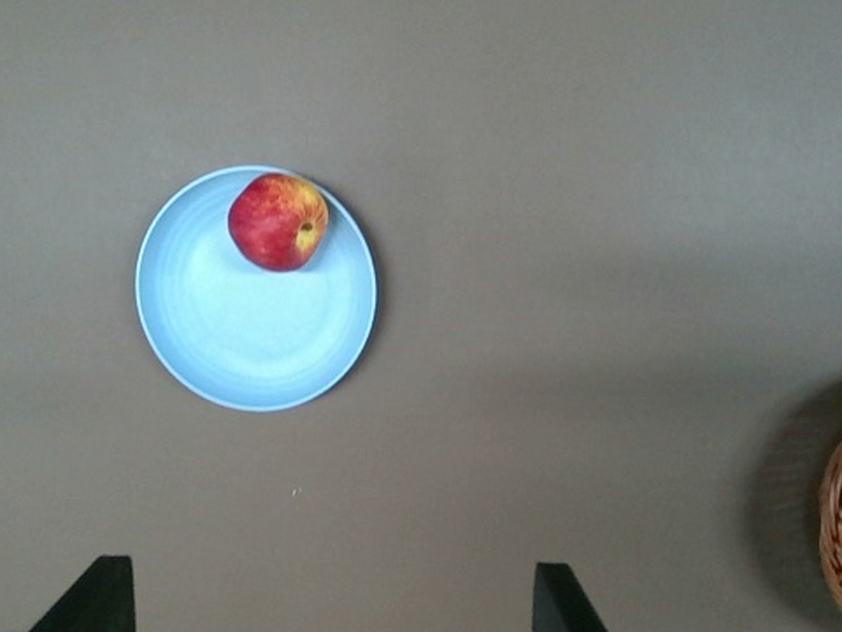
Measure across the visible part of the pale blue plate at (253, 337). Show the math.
Real size ~ 19.8 cm
Edge pixels: (135, 288), (376, 288)
Apparent size = 376 - 135 = 241 px
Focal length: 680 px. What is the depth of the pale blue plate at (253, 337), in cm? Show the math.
Distance from the camera = focal length * real size / apparent size = 680 * 19.8 / 241 = 55.9 cm
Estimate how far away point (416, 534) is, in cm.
60.4
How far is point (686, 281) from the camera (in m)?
0.551
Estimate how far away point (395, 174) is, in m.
0.554
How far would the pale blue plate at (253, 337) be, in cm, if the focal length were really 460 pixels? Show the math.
Distance from the camera = focal length * real size / apparent size = 460 * 19.8 / 241 = 37.8 cm
